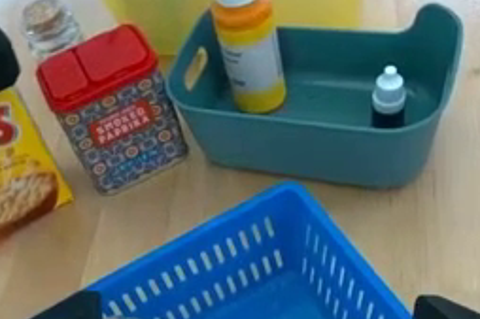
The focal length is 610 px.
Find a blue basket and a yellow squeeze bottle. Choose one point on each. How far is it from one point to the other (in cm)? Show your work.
Blue basket: pixel (265, 301), depth ≈ 31.8 cm
Yellow squeeze bottle: pixel (244, 27), depth ≈ 34.8 cm
Gap across the image ≈ 15.2 cm
Depth gap = 34.8 - 31.8 = 3.0 cm
Straight-line distance = sqrt(gap across the image^2 + depth gap^2) = sqrt(15.2^2 + 3.0^2) = 15.5 cm
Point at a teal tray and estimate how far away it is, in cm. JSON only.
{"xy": [316, 142], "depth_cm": 32.1}
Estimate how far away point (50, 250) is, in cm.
37.6
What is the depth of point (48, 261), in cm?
37.1
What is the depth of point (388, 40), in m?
0.37
